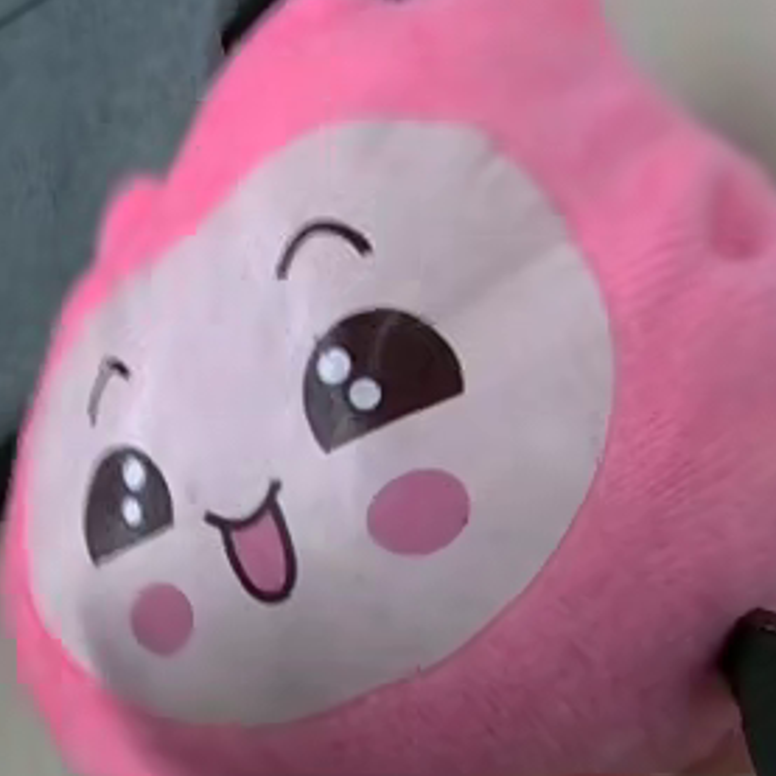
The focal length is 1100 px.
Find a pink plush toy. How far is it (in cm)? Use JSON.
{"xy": [455, 393], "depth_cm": 9.3}
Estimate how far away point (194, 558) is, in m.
0.105
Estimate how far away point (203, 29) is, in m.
0.178
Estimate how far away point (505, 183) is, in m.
0.095
